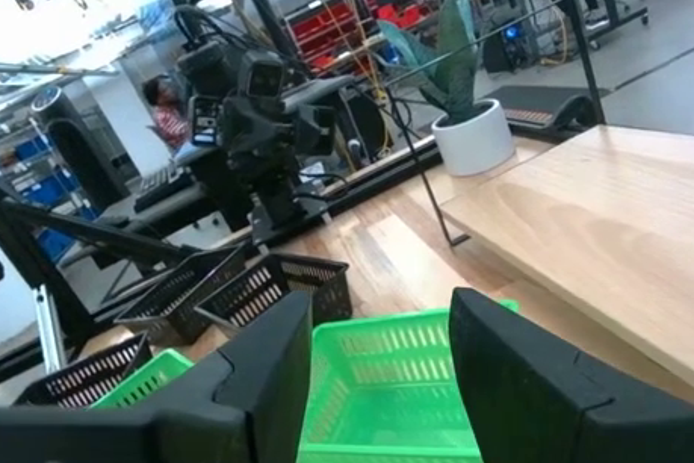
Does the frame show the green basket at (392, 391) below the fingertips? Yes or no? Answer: yes
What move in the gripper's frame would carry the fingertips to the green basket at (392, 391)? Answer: 3.2 cm right, 18.2 cm down and 19.5 cm forward
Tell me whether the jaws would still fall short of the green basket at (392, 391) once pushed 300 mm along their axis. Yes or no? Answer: no
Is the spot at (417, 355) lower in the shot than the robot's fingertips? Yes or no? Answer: yes
